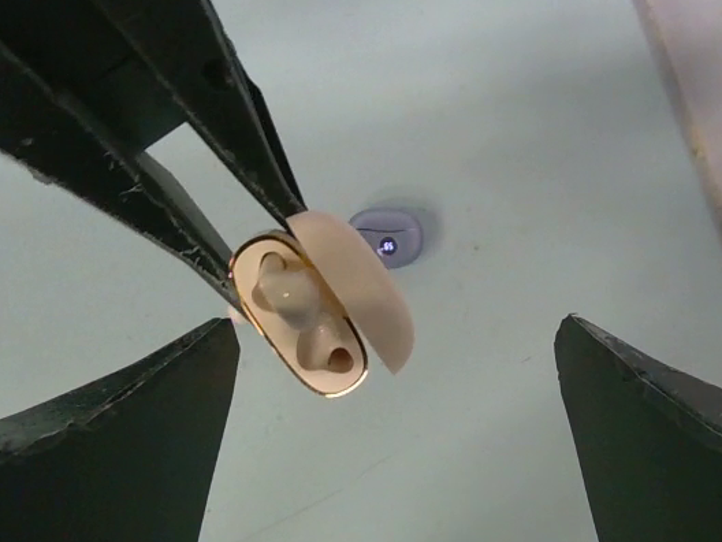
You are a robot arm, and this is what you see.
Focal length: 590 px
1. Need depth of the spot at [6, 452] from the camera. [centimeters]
6.8 centimeters
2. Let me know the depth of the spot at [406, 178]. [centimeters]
49.8 centimeters
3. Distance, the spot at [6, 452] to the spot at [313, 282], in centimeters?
10.0 centimeters
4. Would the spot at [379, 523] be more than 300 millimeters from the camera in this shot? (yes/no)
Yes
